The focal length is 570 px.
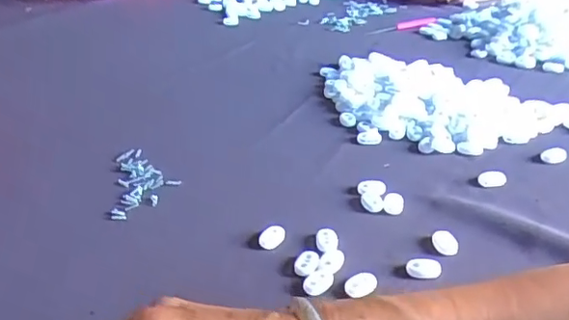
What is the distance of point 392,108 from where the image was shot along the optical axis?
57.5 centimetres

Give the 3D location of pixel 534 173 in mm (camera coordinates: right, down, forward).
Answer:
(218, 11, 496)

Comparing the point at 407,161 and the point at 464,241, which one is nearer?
the point at 464,241

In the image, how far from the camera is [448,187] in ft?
1.575

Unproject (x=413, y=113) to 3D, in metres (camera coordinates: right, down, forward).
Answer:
(0.129, -0.047, 0.572)

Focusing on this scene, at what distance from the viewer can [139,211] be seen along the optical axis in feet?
1.540

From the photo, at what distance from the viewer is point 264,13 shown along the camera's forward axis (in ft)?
2.948

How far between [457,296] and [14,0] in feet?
3.384

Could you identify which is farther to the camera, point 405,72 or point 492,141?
point 405,72

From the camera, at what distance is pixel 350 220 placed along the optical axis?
1.469 ft

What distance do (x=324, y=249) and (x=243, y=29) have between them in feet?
1.682

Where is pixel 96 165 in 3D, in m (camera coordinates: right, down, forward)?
(-0.176, 0.005, 0.536)

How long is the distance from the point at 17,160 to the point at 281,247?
34.6cm

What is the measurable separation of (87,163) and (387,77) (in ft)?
1.084

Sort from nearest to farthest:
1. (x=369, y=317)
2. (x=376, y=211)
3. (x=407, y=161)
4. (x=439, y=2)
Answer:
(x=369, y=317) → (x=376, y=211) → (x=407, y=161) → (x=439, y=2)

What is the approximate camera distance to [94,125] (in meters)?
0.613

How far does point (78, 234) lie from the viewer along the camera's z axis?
45.2 centimetres

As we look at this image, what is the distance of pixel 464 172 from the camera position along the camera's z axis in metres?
0.500

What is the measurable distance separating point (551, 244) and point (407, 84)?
0.260 m

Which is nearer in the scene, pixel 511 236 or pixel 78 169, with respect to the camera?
pixel 511 236

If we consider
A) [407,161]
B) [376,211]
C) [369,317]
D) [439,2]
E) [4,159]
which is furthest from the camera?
[439,2]

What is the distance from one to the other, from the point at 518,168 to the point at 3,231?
448mm

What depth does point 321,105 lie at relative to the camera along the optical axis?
0.614 metres
